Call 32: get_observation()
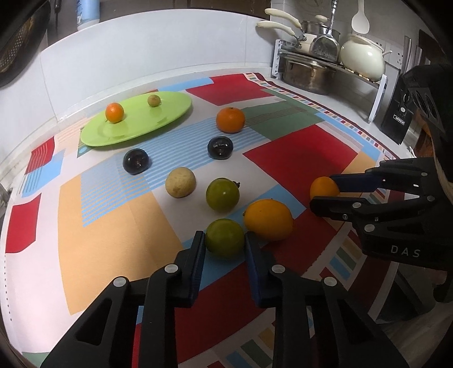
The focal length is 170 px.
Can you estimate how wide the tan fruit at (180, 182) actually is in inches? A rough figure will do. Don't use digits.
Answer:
One inch
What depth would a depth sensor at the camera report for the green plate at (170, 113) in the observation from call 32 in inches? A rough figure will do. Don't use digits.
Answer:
Ten inches
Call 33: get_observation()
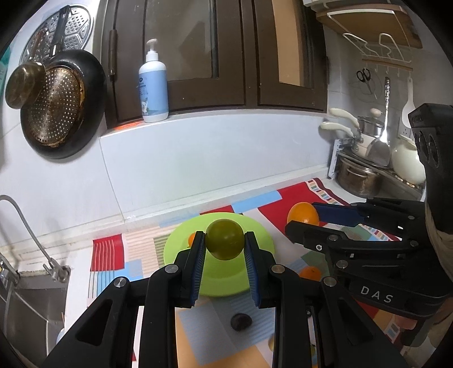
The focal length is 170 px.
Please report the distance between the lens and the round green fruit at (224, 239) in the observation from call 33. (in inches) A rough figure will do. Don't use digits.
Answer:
Four inches
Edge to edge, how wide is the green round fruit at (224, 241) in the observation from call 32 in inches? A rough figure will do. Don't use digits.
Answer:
One inch
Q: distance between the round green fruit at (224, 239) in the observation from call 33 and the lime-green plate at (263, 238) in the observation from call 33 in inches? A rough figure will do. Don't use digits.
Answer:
Ten inches
